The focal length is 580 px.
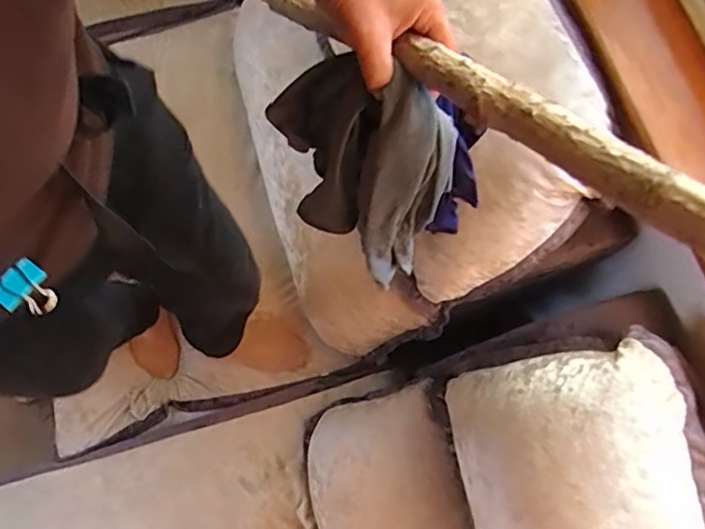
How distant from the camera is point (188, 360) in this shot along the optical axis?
1.165 m

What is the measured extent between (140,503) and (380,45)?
943 mm

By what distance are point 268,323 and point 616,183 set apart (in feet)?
2.957

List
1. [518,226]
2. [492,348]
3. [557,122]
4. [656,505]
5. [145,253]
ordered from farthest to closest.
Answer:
[492,348] > [518,226] > [656,505] > [145,253] > [557,122]

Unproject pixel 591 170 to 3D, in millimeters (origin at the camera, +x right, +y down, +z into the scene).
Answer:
(127, -50, 310)

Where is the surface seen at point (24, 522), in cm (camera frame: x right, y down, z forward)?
(-57.7, 45.3, 101.3)

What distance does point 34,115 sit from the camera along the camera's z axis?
10.21 inches

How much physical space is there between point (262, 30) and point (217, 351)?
0.613 m

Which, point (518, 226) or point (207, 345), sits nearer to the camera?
point (518, 226)

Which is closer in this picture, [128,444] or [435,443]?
[435,443]

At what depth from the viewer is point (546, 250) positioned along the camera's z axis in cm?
73.1

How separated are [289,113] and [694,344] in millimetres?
589

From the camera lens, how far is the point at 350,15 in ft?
1.306

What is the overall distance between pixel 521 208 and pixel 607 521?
35.3cm

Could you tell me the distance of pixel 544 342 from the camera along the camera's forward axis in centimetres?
77.0

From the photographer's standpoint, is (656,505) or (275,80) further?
(275,80)

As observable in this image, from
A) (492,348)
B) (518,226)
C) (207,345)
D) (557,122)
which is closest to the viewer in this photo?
(557,122)

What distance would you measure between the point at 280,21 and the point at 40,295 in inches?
32.57

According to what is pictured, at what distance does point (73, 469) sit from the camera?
3.418 ft

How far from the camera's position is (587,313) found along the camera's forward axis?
2.516 feet

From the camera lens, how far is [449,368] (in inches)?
35.74

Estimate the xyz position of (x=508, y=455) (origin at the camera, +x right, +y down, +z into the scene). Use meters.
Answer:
(0.185, 0.226, 0.686)

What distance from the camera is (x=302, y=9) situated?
1.623 feet
